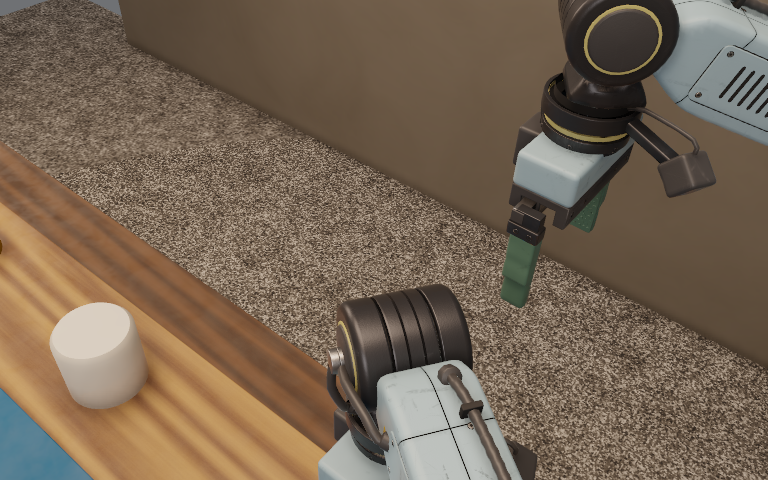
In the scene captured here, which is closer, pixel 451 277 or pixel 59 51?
pixel 451 277

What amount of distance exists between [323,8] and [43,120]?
1197mm

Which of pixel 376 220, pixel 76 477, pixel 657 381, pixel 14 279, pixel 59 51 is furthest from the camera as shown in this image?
pixel 59 51

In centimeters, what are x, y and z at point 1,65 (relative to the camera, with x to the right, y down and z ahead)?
(-159.8, -72.9, 292.5)

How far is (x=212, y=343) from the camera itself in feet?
3.594

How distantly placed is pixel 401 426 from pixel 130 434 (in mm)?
614

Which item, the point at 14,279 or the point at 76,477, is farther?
the point at 14,279

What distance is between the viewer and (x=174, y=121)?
2662mm

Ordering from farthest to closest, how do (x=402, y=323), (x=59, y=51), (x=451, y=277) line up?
1. (x=59, y=51)
2. (x=451, y=277)
3. (x=402, y=323)

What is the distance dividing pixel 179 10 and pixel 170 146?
1.922ft

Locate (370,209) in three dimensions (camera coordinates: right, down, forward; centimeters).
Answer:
(-4.5, -10.1, 231.7)

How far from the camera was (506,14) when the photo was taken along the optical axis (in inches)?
71.78

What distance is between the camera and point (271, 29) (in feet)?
8.012

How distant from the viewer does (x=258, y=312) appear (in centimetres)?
196.7

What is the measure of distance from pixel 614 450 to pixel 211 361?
3.512 ft

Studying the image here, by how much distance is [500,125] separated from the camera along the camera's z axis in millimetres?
2025

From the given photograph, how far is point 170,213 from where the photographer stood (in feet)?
7.437

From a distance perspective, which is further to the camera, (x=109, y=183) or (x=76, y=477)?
(x=109, y=183)

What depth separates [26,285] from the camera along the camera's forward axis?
103.7 cm

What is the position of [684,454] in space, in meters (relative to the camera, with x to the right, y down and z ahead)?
(0.721, 0.515, 1.681)

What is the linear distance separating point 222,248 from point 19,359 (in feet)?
4.016

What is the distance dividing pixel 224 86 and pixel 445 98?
43.17 inches

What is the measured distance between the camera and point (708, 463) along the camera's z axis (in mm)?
1666
